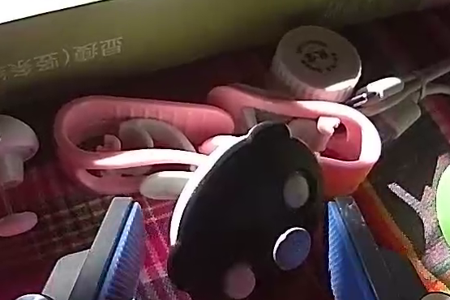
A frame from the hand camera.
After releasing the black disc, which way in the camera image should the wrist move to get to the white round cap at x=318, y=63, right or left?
Right

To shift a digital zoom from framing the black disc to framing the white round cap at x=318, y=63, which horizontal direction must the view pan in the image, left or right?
Right

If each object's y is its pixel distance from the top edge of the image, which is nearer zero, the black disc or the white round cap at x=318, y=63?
The white round cap

